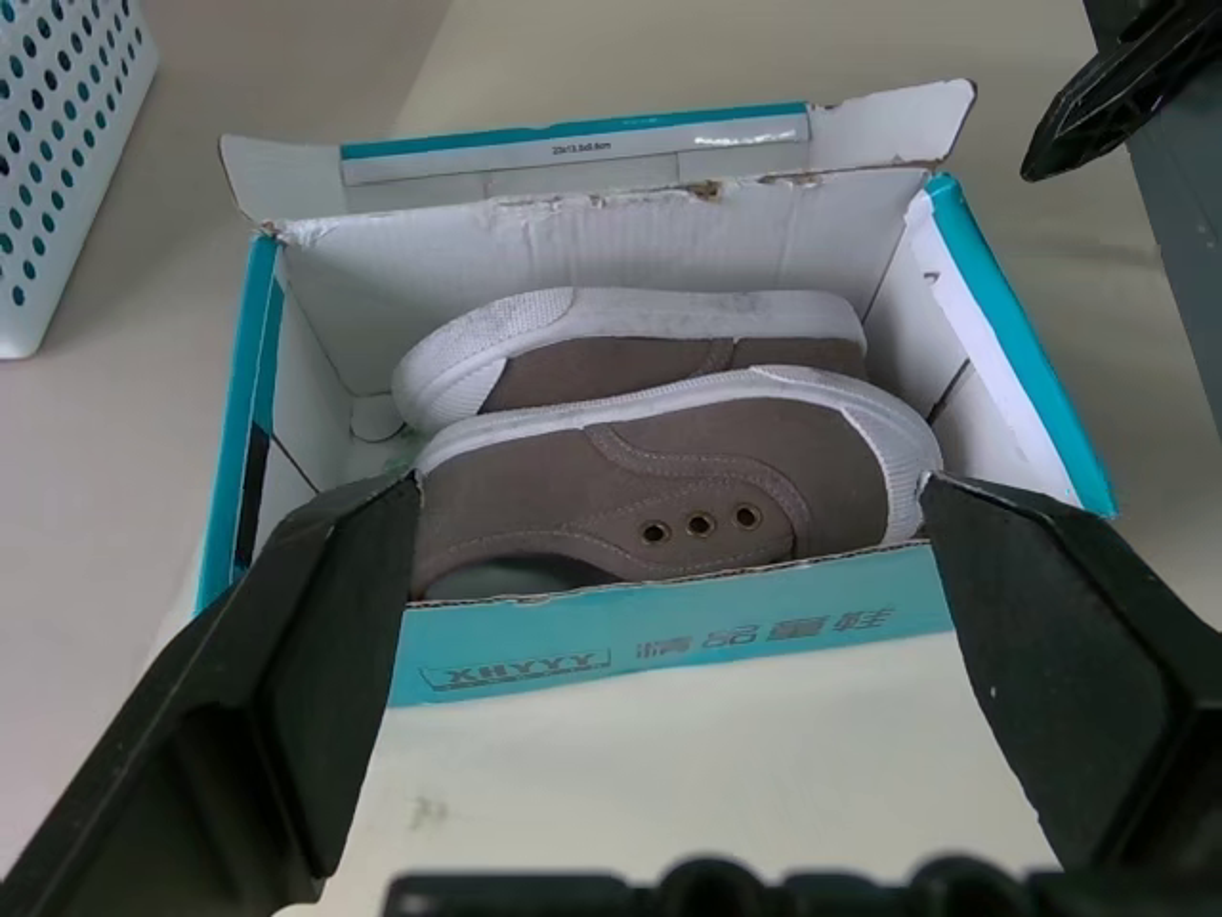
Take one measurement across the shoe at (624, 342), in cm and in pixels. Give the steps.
Physical span ~ 13.8 cm
Edge pixels: (393, 374), (853, 312)
Span in pixels = sqrt((853 - 393)**2 + (374 - 312)**2) = 464 px
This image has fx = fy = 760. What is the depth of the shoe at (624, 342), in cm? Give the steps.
Depth = focal length * physical span / span in pixels = 760 * 13.8 / 464 = 22.6 cm
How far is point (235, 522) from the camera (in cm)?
16.2
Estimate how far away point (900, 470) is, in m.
0.188
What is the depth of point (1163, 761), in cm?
6.0
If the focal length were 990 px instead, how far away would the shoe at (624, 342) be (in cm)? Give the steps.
Depth = focal length * physical span / span in pixels = 990 * 13.8 / 464 = 29.4 cm
